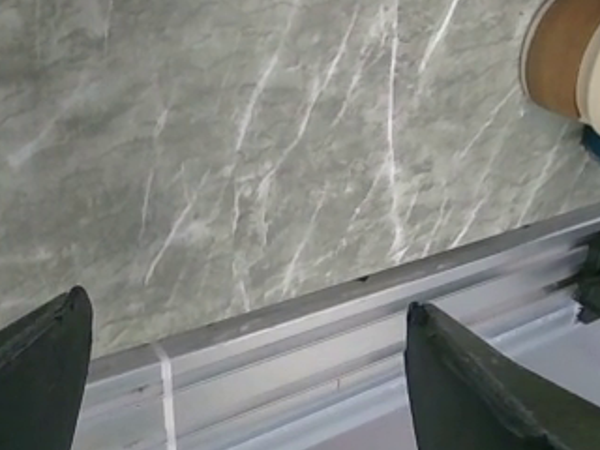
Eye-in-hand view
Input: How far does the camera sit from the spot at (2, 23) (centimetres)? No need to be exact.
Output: about 22 centimeters
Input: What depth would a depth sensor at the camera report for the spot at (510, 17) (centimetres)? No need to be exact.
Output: about 36 centimeters
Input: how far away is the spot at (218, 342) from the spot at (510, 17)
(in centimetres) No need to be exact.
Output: about 21 centimeters
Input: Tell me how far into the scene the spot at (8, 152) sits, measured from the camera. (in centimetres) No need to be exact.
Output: about 24 centimeters
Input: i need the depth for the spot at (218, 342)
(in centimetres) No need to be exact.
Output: about 33 centimeters
